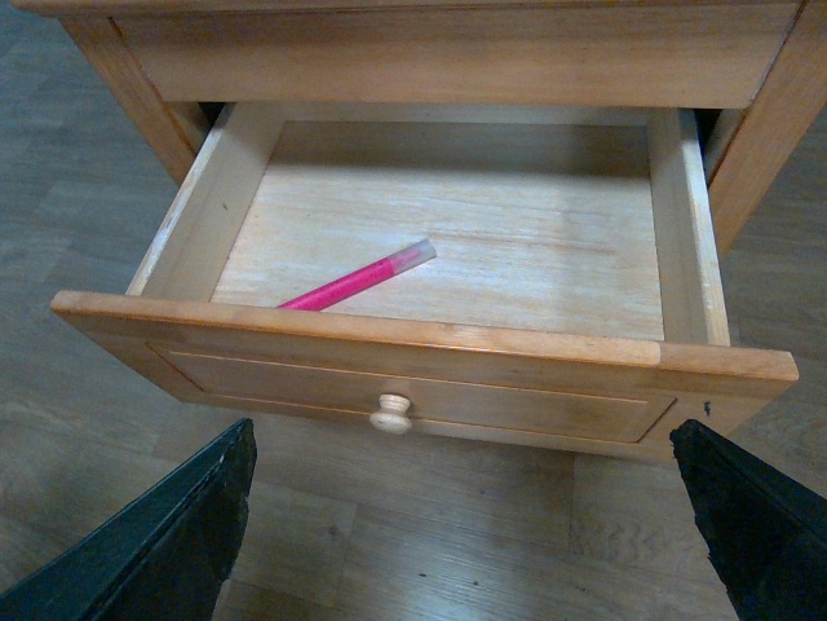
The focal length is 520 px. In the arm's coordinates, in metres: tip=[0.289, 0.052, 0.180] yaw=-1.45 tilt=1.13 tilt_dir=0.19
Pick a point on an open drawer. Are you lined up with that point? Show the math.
Open drawer: at (427, 356)
Where the gripper would land, going straight down: below the image
Offset right in the image ≈ -0.019 m
Offset up in the image ≈ 0.086 m
Image right, in the arm's axes = (cos(yaw), sin(yaw)) = (cos(-1.45), sin(-1.45)) = (0.121, -0.993)
Image up, in the arm's axes = (-sin(yaw), cos(yaw)) = (0.993, 0.121)
Move = offset right * image right + offset up * image up = -0.019 * (0.121, -0.993) + 0.086 * (0.993, 0.121) = (0.083, 0.029) m
Goal = tip + move = (0.289, 0.052) + (0.083, 0.029) = (0.372, 0.081) m
Distance to move = sqrt(0.083^2 + 0.029^2) = 0.088 m
Lined up (within 0.02 m)? 0.088 >= 0.02, so no
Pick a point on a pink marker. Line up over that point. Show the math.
Pink marker: at (358, 280)
Where the gripper would land, going straight down: below the image
Offset right in the image ≈ -0.078 m
Offset up in the image ≈ 0.198 m
Image right, in the arm's axes = (cos(yaw), sin(yaw)) = (cos(-1.45), sin(-1.45)) = (0.121, -0.993)
Image up, in the arm's axes = (-sin(yaw), cos(yaw)) = (0.993, 0.121)
Move = offset right * image right + offset up * image up = -0.078 * (0.121, -0.993) + 0.198 * (0.993, 0.121) = (0.187, 0.101) m
Goal = tip + move = (0.289, 0.052) + (0.187, 0.101) = (0.476, 0.153) m
Distance to move = sqrt(0.187^2 + 0.101^2) = 0.213 m
Lined up to begin with (within 0.02 m)? 0.213 >= 0.02, so no
